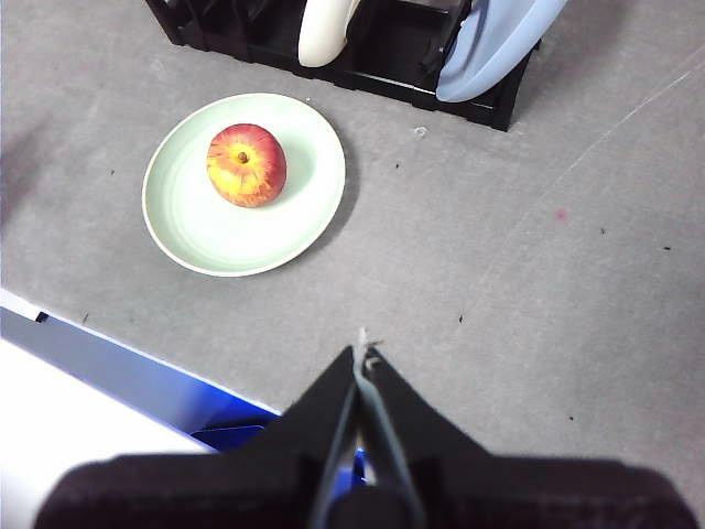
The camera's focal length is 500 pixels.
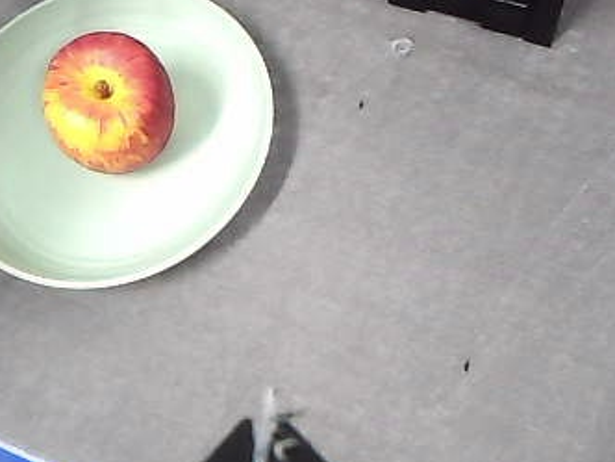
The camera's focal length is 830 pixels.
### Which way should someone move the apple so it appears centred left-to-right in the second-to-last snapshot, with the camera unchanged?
right

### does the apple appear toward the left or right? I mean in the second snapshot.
left

